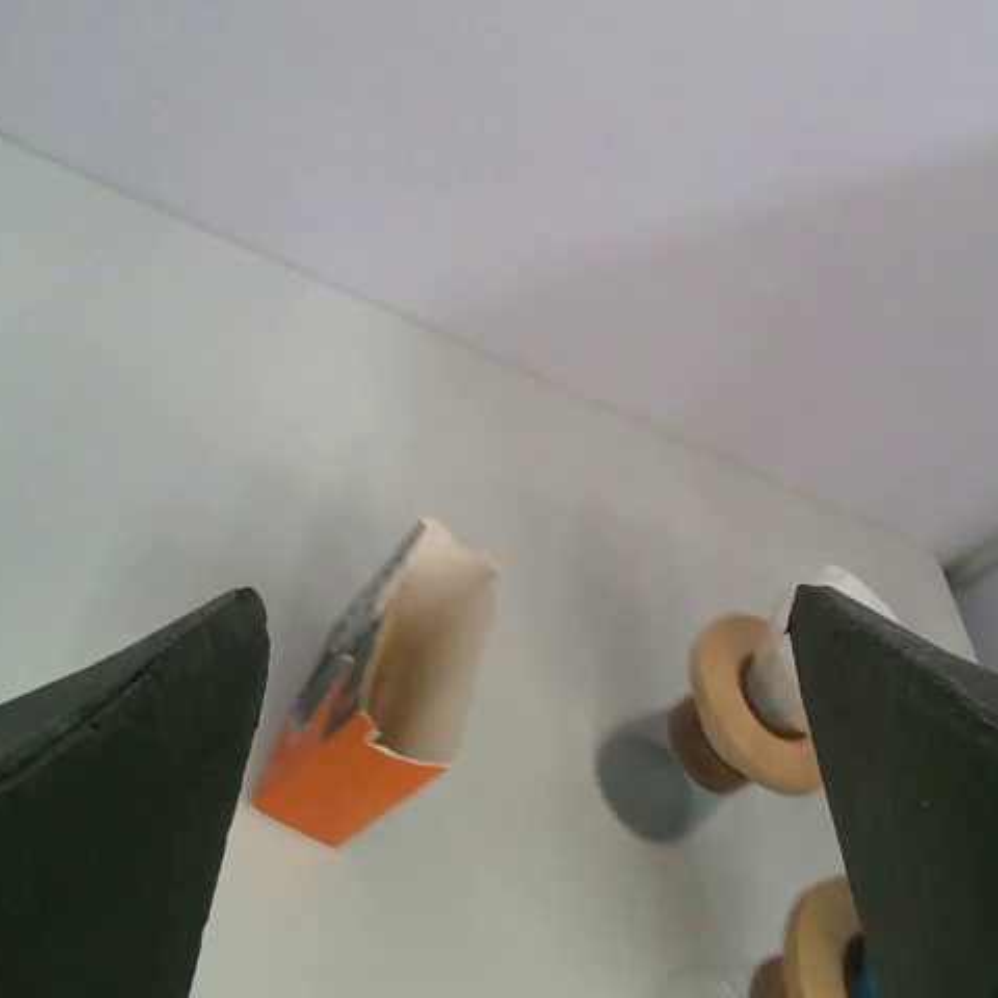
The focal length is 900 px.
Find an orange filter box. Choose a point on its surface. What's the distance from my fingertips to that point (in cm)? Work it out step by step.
Where the fingertips would meet: pixel (529, 609), depth ≈ 14.9 cm
Orange filter box: pixel (366, 747), depth ≈ 42.3 cm
Ahead = object depth − fingertip depth = 42.3 − 14.9 = 27.4 cm
Right of the fingertips ≈ -8.0 cm
Down from the fingertips ≈ 9.8 cm
Distance = √(ahead² + right² + down²) = √(27.4² + (-8.0)² + 9.8²) = 30.2 cm
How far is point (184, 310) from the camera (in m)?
0.68
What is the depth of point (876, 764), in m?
0.11
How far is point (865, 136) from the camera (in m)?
0.71
